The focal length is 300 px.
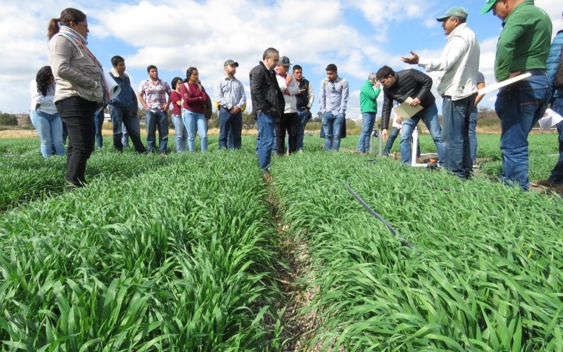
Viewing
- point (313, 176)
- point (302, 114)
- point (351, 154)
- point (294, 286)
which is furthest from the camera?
point (302, 114)

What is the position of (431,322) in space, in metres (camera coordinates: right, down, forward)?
(0.53, 0.52, 1.04)

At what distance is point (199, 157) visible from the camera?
5109 millimetres

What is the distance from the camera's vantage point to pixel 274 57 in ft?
16.4

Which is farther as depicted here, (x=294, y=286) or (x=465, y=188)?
(x=465, y=188)

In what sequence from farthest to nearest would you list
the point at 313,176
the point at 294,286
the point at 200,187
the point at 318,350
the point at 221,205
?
1. the point at 313,176
2. the point at 200,187
3. the point at 221,205
4. the point at 294,286
5. the point at 318,350

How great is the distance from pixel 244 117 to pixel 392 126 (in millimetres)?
51889

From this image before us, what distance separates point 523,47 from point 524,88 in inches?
16.0

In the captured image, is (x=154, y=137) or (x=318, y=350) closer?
(x=318, y=350)

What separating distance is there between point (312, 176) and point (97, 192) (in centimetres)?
227

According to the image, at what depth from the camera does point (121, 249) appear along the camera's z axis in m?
1.58

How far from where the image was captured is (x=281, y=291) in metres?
1.76

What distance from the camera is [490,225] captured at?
65.9 inches

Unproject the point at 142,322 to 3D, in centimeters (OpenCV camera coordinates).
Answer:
(-55, 58, 118)

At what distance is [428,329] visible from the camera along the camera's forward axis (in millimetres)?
996

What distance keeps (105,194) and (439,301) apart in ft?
8.83

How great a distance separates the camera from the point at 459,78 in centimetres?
352

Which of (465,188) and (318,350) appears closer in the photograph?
(318,350)

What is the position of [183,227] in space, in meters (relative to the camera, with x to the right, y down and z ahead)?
(-0.65, 0.34, 1.96)

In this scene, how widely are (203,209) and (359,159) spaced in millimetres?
3203

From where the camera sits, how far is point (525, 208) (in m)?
2.04

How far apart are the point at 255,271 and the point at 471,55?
3.57m

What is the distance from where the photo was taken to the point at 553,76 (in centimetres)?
383
